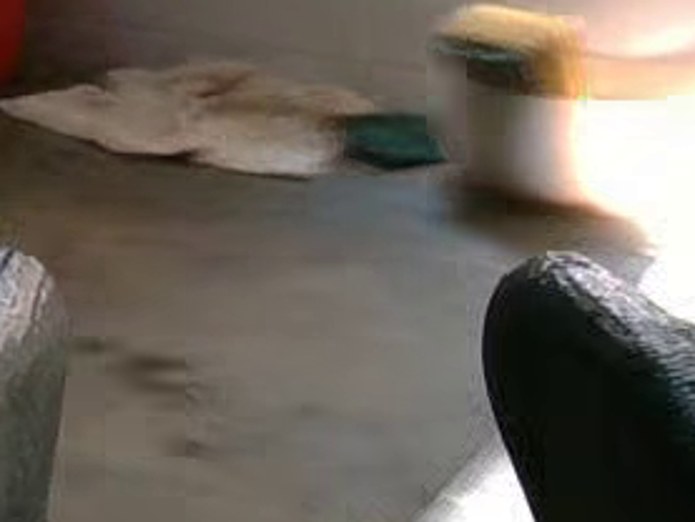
range to the spot at 104,360 = 320 mm
range the spot at 89,202 to the spot at 151,46 = 326 mm
front-most of the spot at 563,69, the spot at 467,287 = The spot at 467,287
proximity winner the spot at 535,124 vs the spot at 74,81 = The spot at 535,124
closer to camera (the spot at 89,202 vs the spot at 151,46) = The spot at 89,202
